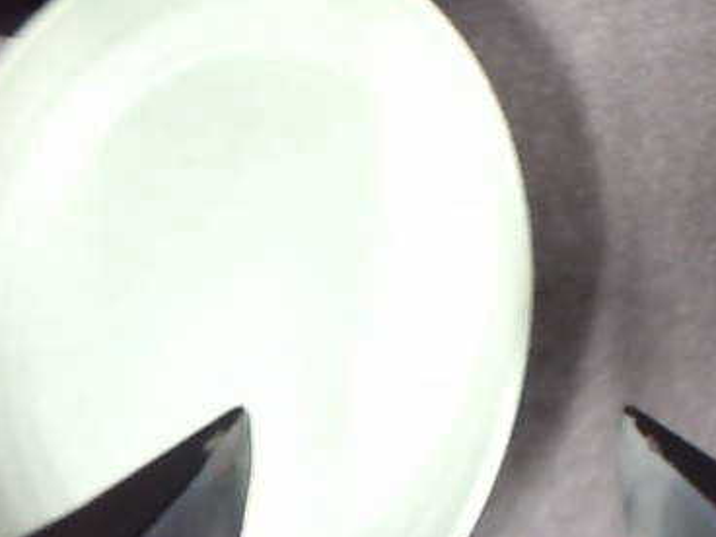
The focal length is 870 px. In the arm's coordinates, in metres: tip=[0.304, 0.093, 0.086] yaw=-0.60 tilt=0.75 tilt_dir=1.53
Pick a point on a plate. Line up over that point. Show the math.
Plate: pixel (228, 185)
Where the gripper would land: (581, 447)
Offset right in the picture ≈ -0.105 m
Offset up in the picture ≈ 0.075 m
Picture right, in the arm's axes = (cos(yaw), sin(yaw)) = (cos(-0.60), sin(-0.60)) = (0.825, -0.565)
Picture up, in the arm's axes = (-sin(yaw), cos(yaw)) = (0.565, 0.825)
Move = offset right × picture right + offset up × picture up = -0.105 × (0.825, -0.565) + 0.075 × (0.565, 0.825) = (-0.044, 0.121) m
Target = tip + move = (0.304, 0.093) + (-0.044, 0.121) = (0.260, 0.214) m
Length of the move = √((-0.044)² + 0.121²) = 0.129 m
Lined up before the move (within 0.02 m)? 0.129 ≥ 0.02, so no
